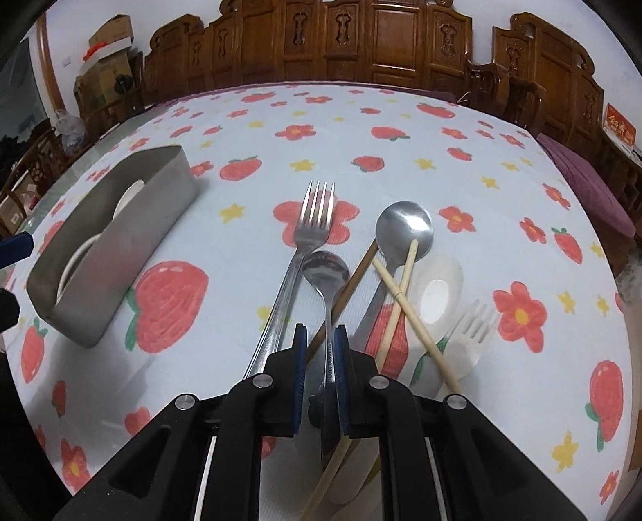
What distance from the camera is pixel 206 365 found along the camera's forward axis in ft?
0.430

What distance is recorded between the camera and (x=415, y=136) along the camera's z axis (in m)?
0.301

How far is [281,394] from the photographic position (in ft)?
0.239

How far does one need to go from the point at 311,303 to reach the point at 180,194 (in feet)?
0.546

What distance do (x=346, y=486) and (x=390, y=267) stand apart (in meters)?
0.138

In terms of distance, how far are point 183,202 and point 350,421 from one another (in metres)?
0.235

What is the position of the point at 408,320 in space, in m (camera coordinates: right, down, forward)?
(0.052, 0.035, 0.139)

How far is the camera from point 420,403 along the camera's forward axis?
7.1 cm

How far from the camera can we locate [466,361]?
0.399ft

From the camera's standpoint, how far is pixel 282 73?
1019 mm

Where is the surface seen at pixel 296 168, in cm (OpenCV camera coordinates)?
(-2.5, -9.8, 25.3)

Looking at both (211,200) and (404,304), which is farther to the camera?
(211,200)

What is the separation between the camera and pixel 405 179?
233mm

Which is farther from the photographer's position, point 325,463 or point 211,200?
point 211,200

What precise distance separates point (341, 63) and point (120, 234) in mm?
1215

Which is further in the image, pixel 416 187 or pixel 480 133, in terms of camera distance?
pixel 480 133

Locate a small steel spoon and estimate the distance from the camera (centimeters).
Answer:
[327, 268], 16.1 centimeters

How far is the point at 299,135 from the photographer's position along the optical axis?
1.005 feet
